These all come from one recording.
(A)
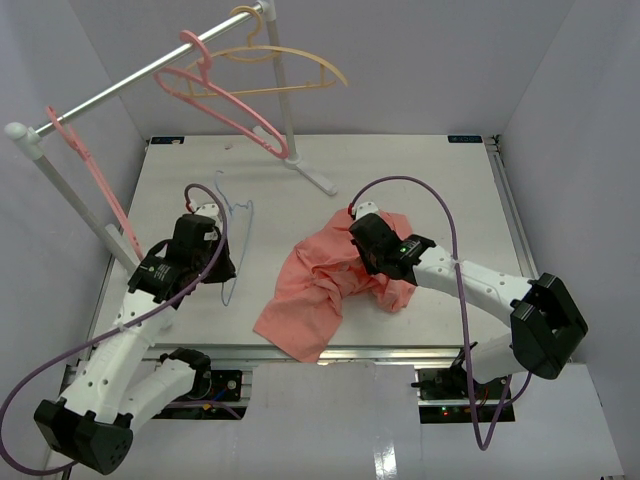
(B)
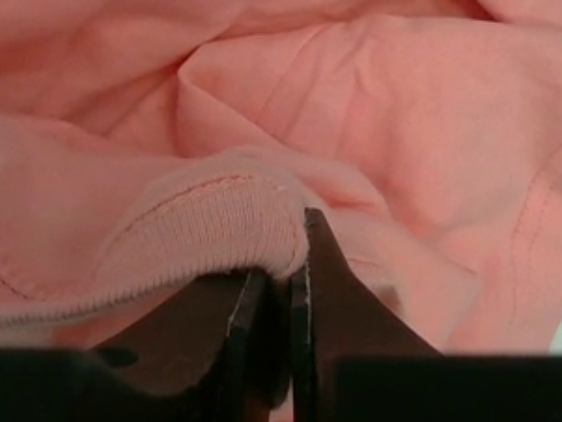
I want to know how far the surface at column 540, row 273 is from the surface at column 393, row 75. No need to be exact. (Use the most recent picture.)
9 centimeters

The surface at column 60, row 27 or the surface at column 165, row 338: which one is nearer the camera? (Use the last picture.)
the surface at column 165, row 338

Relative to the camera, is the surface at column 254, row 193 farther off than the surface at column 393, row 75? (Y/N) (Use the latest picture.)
N

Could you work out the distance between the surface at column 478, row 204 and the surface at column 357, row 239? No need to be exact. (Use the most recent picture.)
5 centimeters

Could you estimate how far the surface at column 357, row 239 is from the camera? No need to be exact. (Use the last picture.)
19 centimeters

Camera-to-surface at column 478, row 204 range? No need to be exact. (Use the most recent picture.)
22 centimeters

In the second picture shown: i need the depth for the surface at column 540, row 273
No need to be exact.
24 centimeters

